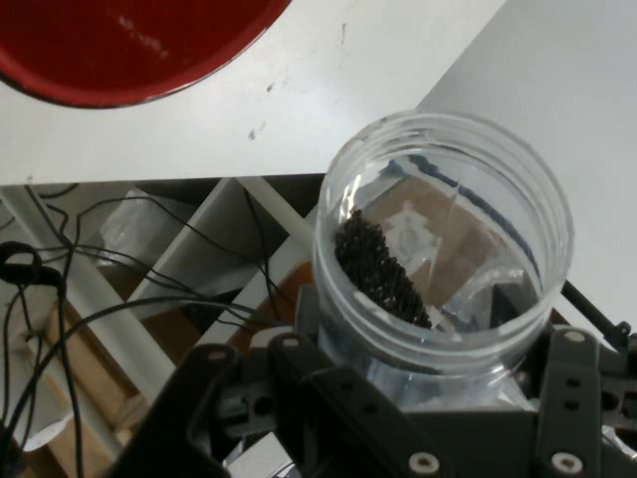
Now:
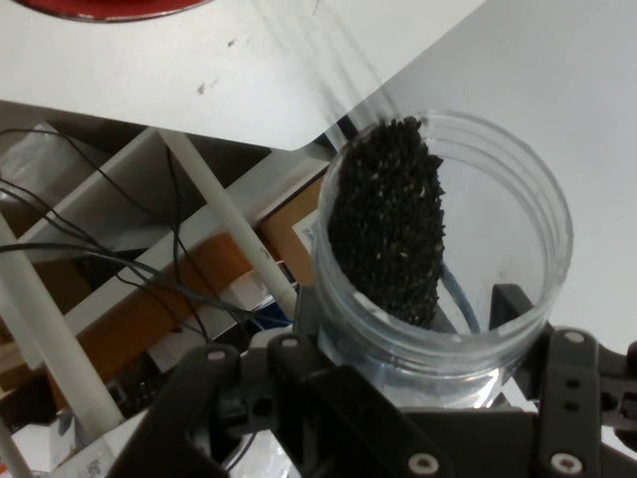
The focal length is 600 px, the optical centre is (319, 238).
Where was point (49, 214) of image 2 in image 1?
[149, 273]
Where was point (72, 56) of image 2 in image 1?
[131, 131]
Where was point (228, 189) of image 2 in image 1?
[306, 218]
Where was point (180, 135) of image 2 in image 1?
[253, 178]
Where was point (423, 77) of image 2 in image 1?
[476, 73]
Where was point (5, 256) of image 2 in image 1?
[112, 316]
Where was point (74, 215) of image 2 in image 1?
[172, 270]
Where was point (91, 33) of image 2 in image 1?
[143, 108]
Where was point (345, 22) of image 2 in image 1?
[375, 43]
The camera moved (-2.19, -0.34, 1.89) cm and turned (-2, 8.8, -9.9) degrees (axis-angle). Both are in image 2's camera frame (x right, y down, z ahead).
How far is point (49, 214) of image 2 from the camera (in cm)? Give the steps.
Same point in image 1: (149, 273)
Lens distortion: small
With the camera's turn undone = (149, 273) rotated by (2, -8.8, 9.9) degrees = (43, 214)
Shift in x = 43 − 49 = -6 px, too small to triangulate
Depth ≈ 130.5 cm
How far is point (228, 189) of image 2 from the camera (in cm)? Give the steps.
Same point in image 1: (306, 218)
Lens distortion: small
With the camera's turn undone = (306, 218) rotated by (2, -8.8, 9.9) degrees = (219, 187)
Shift in x = 219 − 228 = -9 px, too small to triangulate
Depth ≈ 116.1 cm
